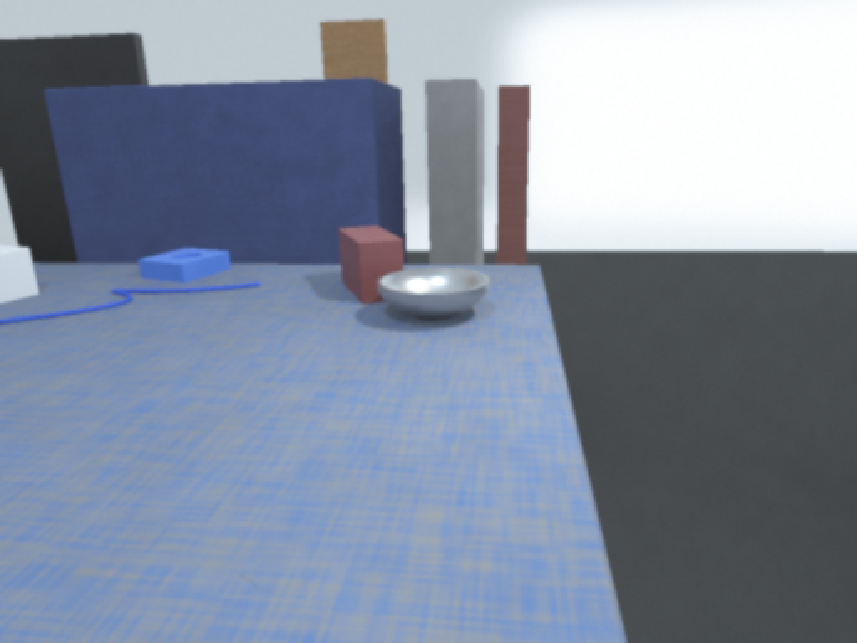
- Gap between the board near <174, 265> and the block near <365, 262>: 15 cm
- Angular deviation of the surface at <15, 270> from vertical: 0°
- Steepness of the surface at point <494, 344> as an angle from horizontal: 0°
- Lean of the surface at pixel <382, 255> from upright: 0°
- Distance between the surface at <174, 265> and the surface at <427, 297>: 31 cm
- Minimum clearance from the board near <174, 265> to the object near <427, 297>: 24 cm
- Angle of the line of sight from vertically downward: 72°
